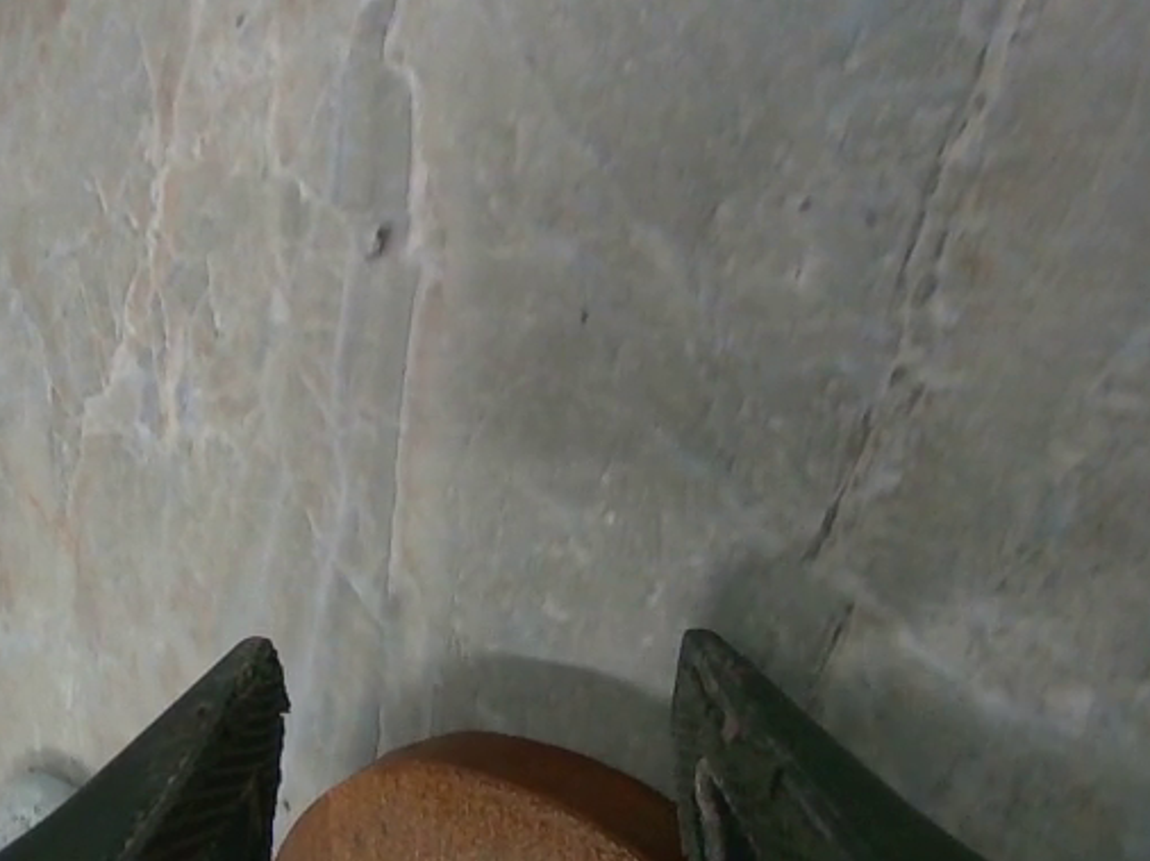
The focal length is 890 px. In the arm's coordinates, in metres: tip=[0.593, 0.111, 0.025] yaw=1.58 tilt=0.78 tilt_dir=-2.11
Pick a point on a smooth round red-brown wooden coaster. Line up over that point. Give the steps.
Smooth round red-brown wooden coaster: at (476, 823)
Going straight down, the gripper lands at: (570, 635)
Offset right in the image ≈ -0.005 m
Offset up in the image ≈ -0.022 m
Image right, in the arm's axes = (cos(yaw), sin(yaw)) = (cos(1.58), sin(1.58)) = (-0.009, 1.000)
Image up, in the arm's axes = (-sin(yaw), cos(yaw)) = (-1.000, -0.009)
Move = offset right × image right + offset up × image up = -0.005 × (-0.009, 1.000) + (-0.022) × (-1.000, -0.009) = (0.022, -0.005) m
Goal = tip + move = (0.593, 0.111) + (0.022, -0.005) = (0.615, 0.106) m
Length of the move = √(0.022² + (-0.005)²) = 0.023 m
Lined up before moving (within 0.02 m)? 0.023 ≥ 0.02, so no
